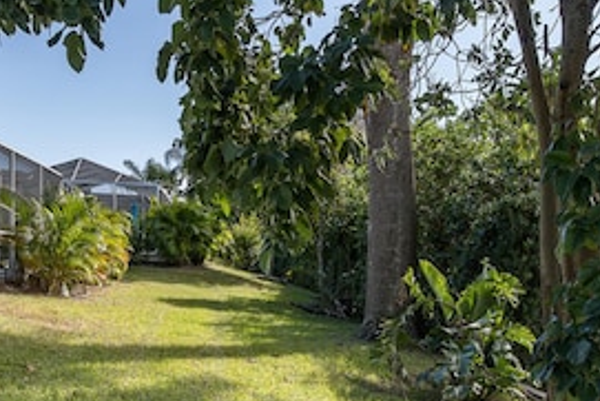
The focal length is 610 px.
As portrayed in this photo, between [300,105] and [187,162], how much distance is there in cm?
51

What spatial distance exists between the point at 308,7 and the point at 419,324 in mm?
6163

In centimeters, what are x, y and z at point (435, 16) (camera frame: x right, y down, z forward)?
(64, -90, 325)

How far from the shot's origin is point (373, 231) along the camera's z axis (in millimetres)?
8695

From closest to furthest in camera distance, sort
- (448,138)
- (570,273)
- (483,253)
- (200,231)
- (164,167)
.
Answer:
(570,273)
(483,253)
(448,138)
(200,231)
(164,167)

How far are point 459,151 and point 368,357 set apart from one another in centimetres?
380

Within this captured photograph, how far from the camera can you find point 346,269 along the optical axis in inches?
461

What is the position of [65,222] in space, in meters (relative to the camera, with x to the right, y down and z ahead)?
(-4.18, 0.40, 10.28)

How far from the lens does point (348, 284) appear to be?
1136cm

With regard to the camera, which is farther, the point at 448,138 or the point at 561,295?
the point at 448,138

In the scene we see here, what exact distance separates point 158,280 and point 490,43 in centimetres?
1016

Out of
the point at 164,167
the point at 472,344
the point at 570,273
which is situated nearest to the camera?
the point at 570,273

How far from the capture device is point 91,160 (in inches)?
928

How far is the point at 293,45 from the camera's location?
133 inches

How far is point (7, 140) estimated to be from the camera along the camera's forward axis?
455 inches

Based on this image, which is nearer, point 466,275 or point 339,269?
point 466,275

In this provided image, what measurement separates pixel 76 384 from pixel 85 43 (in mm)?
3577

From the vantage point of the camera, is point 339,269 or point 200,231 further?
point 200,231

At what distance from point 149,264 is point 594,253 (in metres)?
15.5

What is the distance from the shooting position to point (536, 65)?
4100mm

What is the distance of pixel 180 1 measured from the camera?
223cm

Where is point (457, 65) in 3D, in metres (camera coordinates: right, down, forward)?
(1.47, -1.29, 6.39)

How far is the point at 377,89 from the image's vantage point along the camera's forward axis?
233cm
